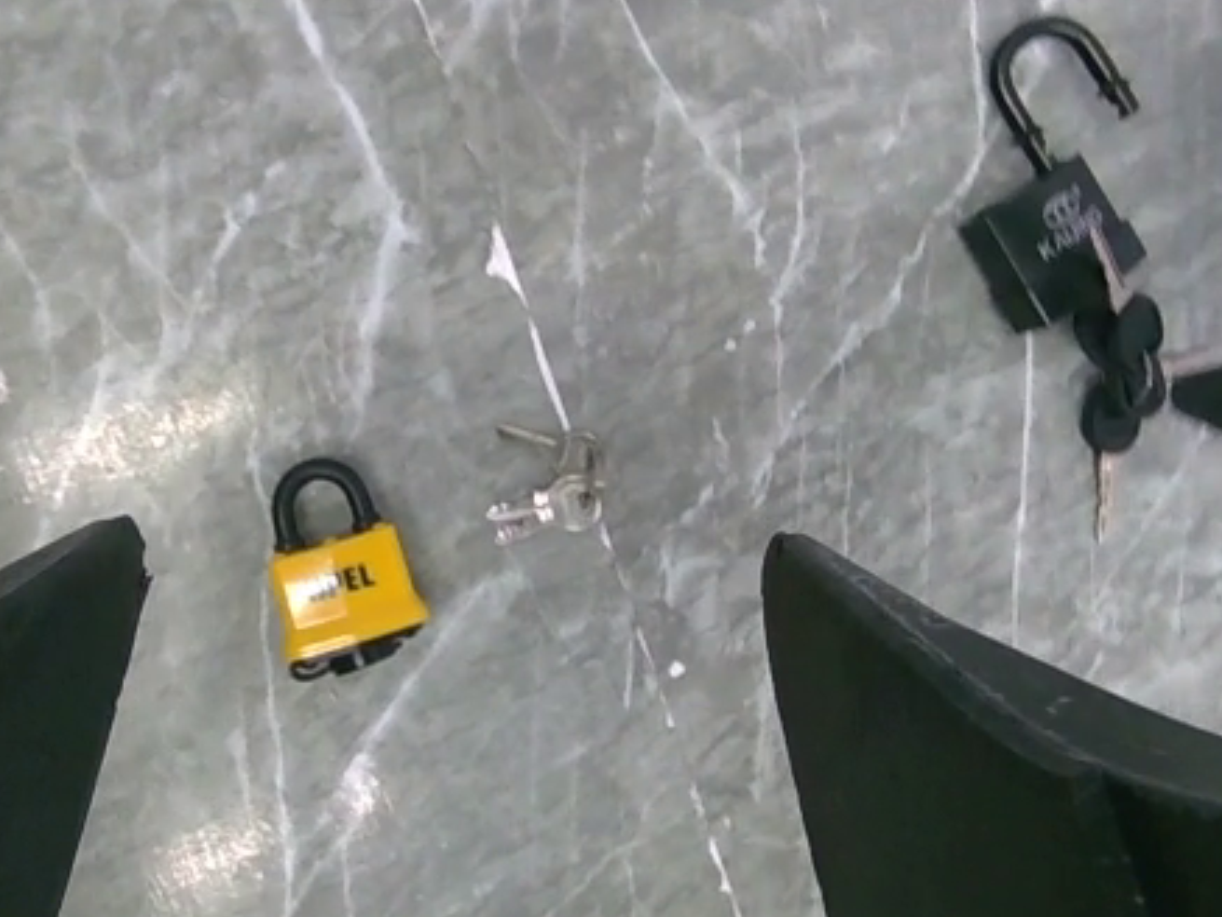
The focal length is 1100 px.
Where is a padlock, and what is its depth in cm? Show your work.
Position in the image: (345, 591)
Edges: (321, 460), (362, 665)
Size in pixels = √((362 − 321)² + (665 − 460)²) = 209 px
Actual size ≈ 6.9 cm
Depth = focal length × actual size ÷ size in pixels = 1100 × 6.9 ÷ 209 = 36.3 cm
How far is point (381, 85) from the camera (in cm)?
38.4
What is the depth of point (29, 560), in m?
0.124
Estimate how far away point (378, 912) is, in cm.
38.5
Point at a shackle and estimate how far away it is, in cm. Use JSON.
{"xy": [1052, 26], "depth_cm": 42.5}
